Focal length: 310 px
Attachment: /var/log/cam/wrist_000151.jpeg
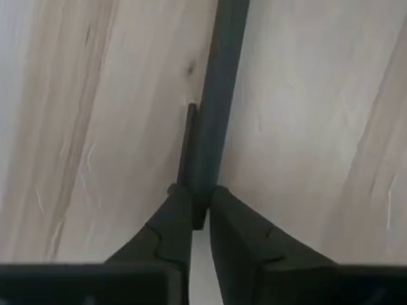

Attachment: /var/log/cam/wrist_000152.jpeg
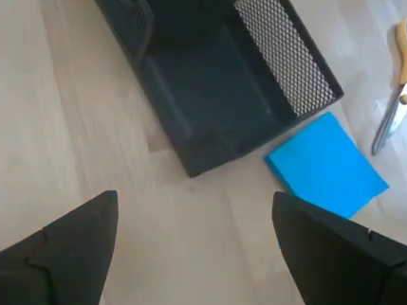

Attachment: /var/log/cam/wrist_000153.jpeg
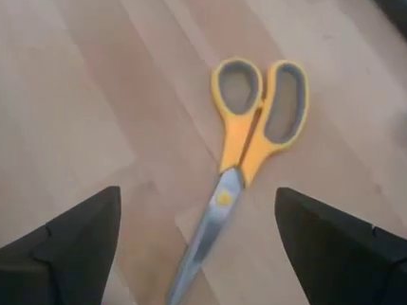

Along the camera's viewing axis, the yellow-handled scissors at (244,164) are 8.7 inches out.
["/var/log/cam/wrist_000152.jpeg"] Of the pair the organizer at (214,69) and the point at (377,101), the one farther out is the point at (377,101).
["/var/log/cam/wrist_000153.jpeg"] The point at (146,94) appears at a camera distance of 9.3 inches.
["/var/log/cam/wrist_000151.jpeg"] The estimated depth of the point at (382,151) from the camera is 4.5 inches.
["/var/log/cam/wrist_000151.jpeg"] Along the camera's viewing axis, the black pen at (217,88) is 4.0 inches out.
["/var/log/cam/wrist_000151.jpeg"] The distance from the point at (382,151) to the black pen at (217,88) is 2.4 inches.
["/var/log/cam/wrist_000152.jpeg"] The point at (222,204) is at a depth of 8.3 inches.
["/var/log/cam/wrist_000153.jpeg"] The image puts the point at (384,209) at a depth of 9.3 inches.
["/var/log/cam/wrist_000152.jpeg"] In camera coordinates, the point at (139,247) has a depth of 7.1 inches.
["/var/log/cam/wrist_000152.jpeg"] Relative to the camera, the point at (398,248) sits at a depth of 2.7 inches.
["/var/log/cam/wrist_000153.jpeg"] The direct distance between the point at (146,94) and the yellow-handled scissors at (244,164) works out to 3.6 inches.
